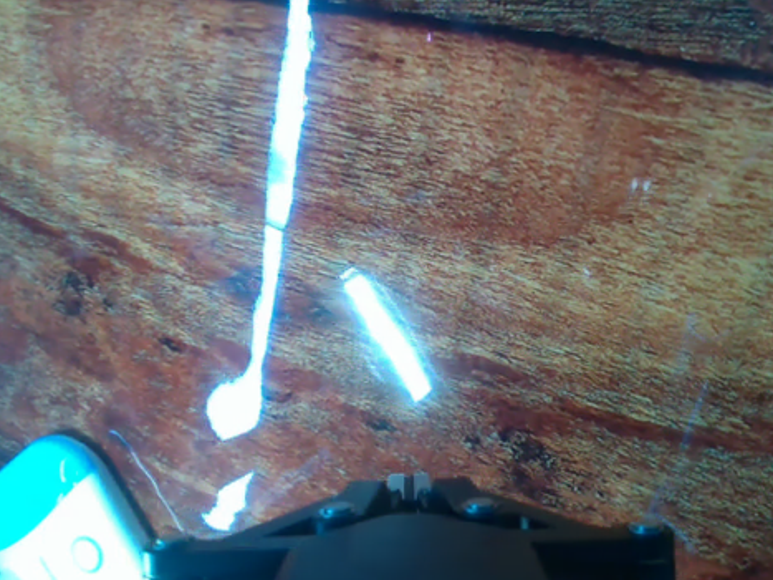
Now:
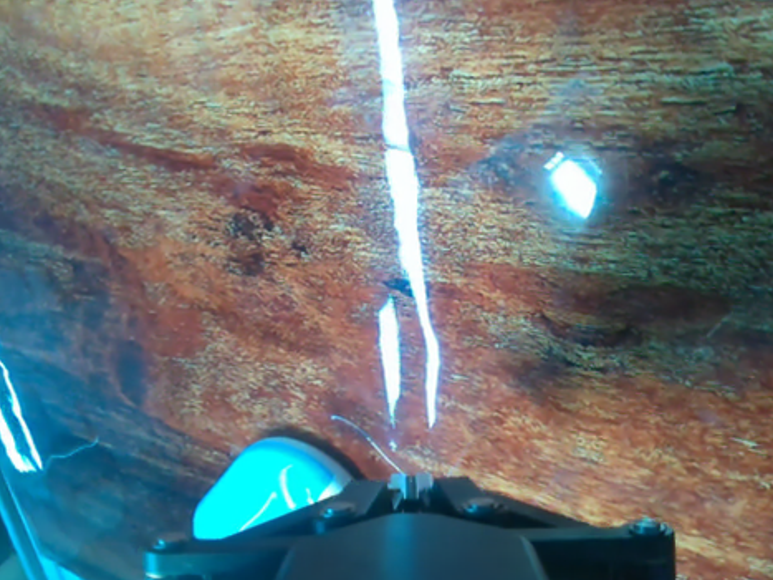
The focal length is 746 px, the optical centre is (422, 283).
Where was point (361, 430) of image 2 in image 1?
[124, 439]
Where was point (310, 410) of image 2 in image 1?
[91, 419]
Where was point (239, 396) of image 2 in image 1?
[41, 401]
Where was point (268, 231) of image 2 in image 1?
[89, 288]
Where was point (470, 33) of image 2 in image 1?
[230, 207]
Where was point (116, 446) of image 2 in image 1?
out of view
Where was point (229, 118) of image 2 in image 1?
[80, 210]
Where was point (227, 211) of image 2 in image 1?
[64, 268]
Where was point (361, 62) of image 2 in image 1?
[169, 203]
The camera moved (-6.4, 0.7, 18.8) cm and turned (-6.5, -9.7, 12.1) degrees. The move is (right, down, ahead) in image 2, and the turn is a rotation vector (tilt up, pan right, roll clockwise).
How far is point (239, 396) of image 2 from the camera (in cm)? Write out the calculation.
In image 1: (41, 401)
Lens distortion: small
Without the rotation = (41, 401) rotated by (6.5, 9.7, -12.1) degrees = (214, 369)
Shift in y = 369 - 396 = -27 px
Pixels from centre = 369 - 283 = 86 px
Depth = (focal length * move down - pixels from centre * move ahead) / shift = (746 * 0.7 - 86 * 18.8) / (-27) = (522.2 - 1616.8) / (-27) = -1094.6 / (-27) = 40.5 cm
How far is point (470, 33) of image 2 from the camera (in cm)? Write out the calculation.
In image 1: (230, 207)
Lens distortion: small
Without the rotation = (230, 207) rotated by (6.5, 9.7, -12.1) degrees = (337, 153)
Shift in x = 337 - 470 = -133 px
Pixels from centre = 337 - 422 = -85 px
Depth = (focal length * move right - pixels from centre * move ahead) / shift = (746 * (-6.4) - (-85) * 18.8) / (-133) = (-4774.4 - (-1598)) / (-133) = -3176.4 / (-133) = 23.9 cm
